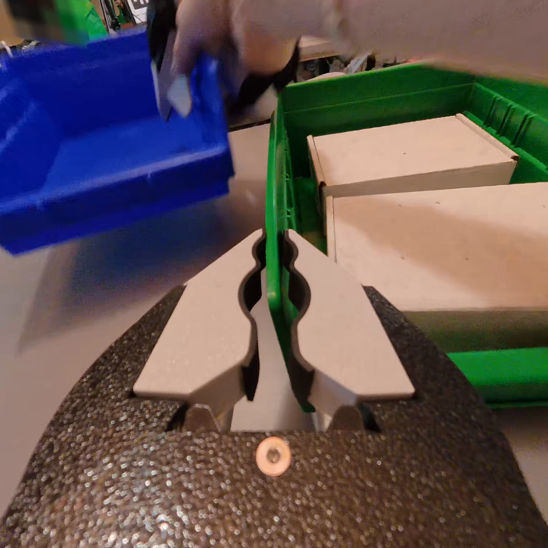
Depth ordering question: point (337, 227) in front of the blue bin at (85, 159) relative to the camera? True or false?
true
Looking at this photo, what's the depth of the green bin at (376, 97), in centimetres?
The green bin at (376, 97) sits about 28.9 centimetres away.
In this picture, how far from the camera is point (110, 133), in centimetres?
I'd say 38.3 centimetres.
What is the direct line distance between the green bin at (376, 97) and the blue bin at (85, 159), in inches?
Approximately 13.3 inches.
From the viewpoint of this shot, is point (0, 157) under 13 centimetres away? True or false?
false
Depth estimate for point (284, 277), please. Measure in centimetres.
Around 12.9 centimetres.
